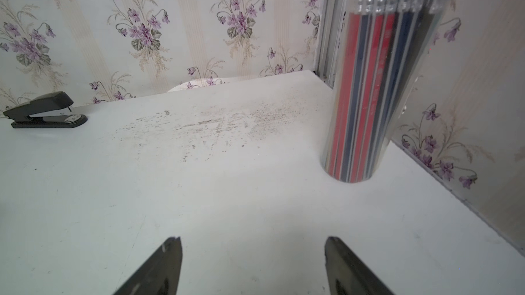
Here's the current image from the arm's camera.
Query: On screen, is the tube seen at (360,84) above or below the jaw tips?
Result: Above.
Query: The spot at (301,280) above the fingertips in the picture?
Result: No.
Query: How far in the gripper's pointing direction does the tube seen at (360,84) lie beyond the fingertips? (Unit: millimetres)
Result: 118 mm.
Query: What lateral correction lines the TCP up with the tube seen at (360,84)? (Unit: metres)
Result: 0.101 m to the right.
